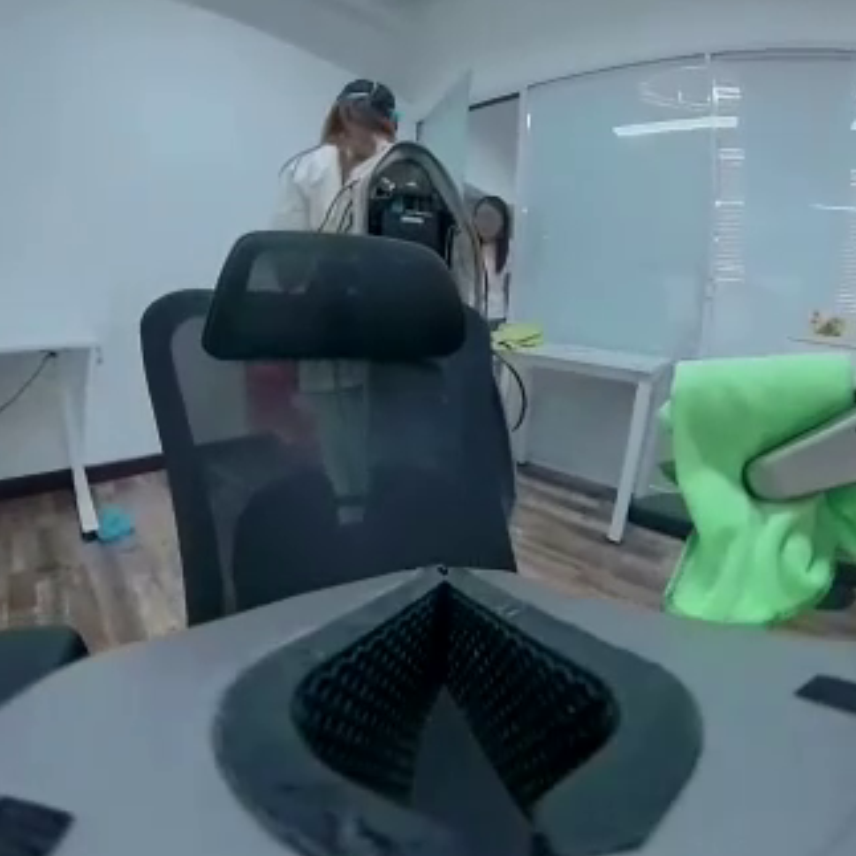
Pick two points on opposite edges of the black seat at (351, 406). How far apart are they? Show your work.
Real span ~ 47.7 cm
Endpoints: (162, 440), (494, 382)
Span in the image = sqrt((494 - 162)**2 + (440 - 382)**2) = 337 px
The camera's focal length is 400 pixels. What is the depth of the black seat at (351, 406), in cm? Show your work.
Distance = focal length * real span / span in the image = 400 * 47.7 / 337 = 56.6 cm
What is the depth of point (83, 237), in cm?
138.8
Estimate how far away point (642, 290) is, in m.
1.941
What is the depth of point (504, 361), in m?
1.811
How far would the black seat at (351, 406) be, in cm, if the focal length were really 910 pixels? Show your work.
Distance = focal length * real span / span in the image = 910 * 47.7 / 337 = 128.8 cm
